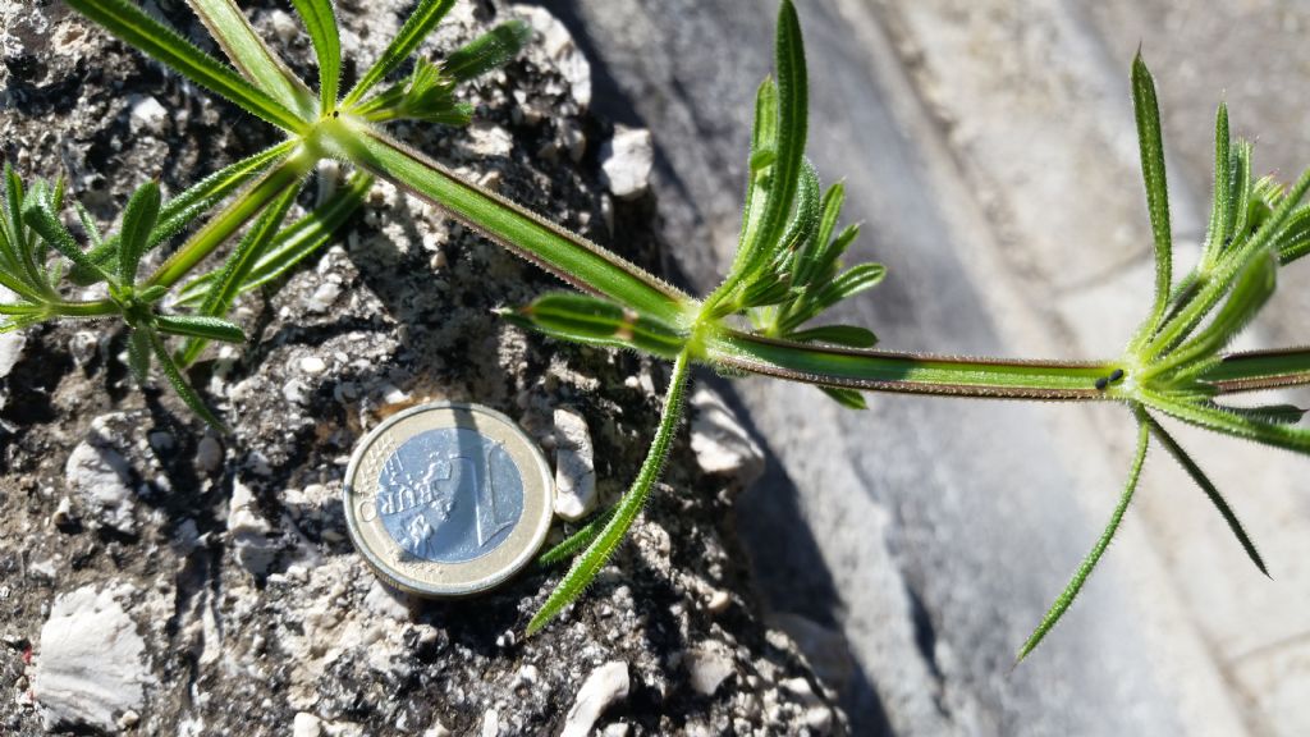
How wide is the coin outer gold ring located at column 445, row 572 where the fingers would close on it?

About 23 mm

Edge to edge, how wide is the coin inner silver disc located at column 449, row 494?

About 16 mm

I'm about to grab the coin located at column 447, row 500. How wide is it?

About 23 mm

